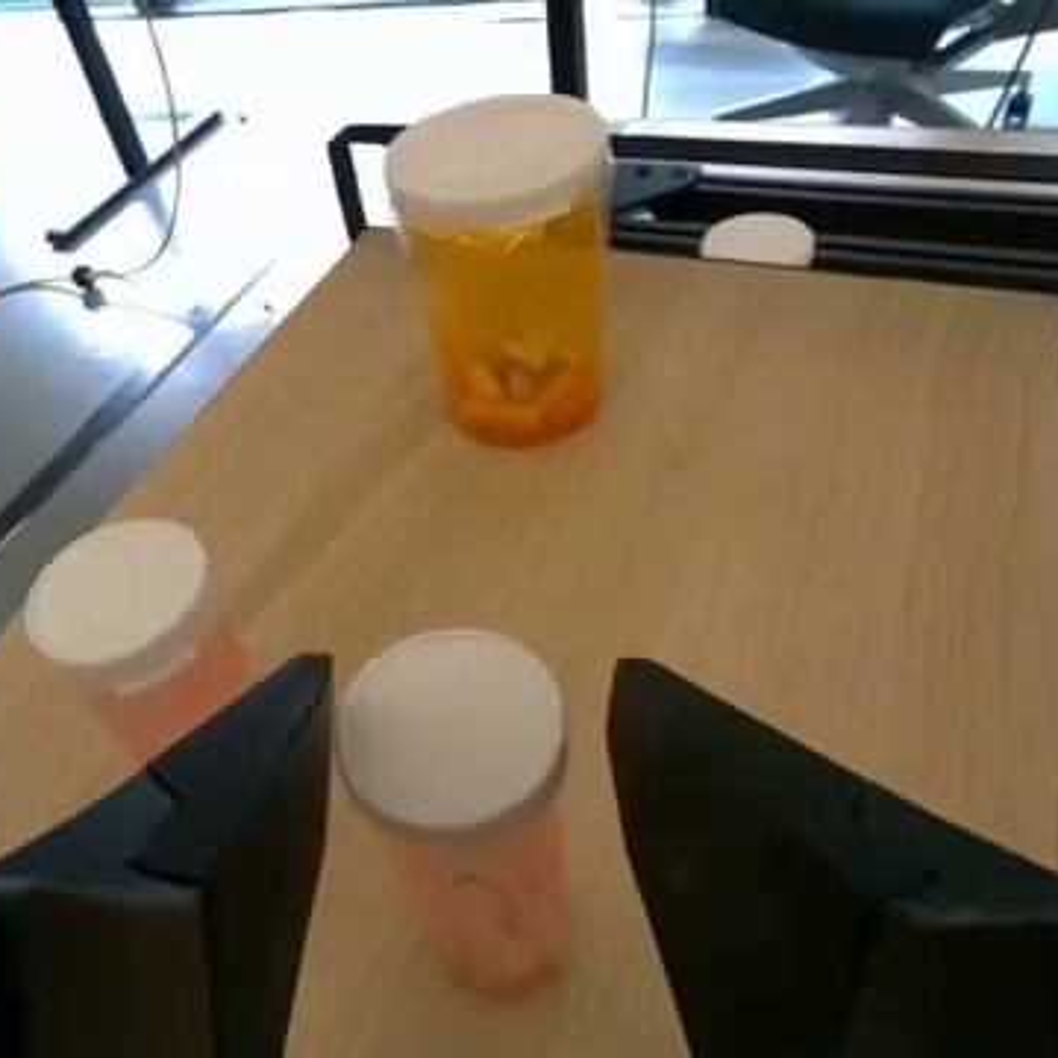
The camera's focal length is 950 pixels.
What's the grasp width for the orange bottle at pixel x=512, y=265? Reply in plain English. My estimate is 4.0 centimetres.
